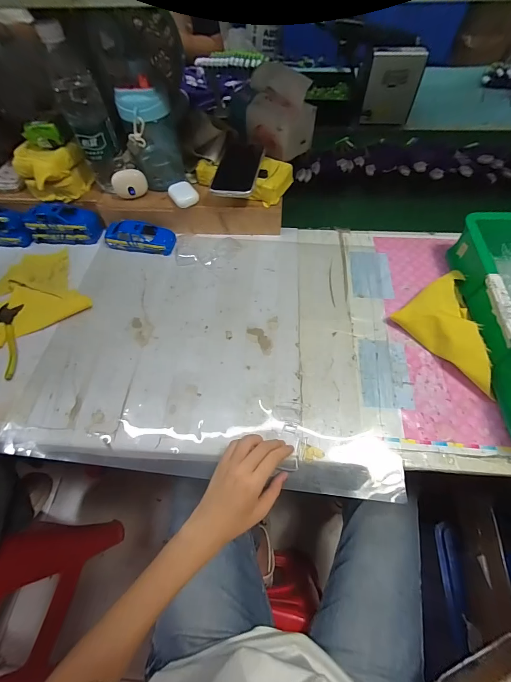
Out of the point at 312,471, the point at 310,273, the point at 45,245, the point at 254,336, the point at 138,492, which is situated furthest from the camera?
the point at 138,492

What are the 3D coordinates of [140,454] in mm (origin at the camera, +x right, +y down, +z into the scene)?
(-151, 149, 394)

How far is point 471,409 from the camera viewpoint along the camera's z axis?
0.408m

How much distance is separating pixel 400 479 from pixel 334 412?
0.109 metres

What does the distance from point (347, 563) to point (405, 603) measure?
92 millimetres

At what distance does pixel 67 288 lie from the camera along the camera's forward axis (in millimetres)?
538

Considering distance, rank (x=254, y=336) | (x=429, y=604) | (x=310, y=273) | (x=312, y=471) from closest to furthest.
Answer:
(x=312, y=471) < (x=254, y=336) < (x=310, y=273) < (x=429, y=604)

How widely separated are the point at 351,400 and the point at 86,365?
0.397 metres

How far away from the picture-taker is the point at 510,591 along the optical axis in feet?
1.788

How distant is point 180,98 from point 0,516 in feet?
3.167

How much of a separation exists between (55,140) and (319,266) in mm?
523

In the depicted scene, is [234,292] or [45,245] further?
[45,245]

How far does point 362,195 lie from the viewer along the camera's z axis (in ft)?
2.271

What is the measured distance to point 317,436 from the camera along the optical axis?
0.398m

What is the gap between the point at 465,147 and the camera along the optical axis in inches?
28.26

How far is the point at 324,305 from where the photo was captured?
50.4cm

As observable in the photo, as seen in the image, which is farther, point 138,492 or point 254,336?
point 138,492

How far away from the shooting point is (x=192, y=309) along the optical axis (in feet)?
1.665

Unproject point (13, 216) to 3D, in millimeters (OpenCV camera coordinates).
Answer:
(-462, -238, 573)

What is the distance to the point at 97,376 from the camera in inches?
17.65

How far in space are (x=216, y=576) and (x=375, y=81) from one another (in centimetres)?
109.1

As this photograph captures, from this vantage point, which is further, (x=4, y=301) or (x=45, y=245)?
(x=45, y=245)

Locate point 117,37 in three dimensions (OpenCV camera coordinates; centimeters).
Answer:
(-25.4, -55.8, 55.1)
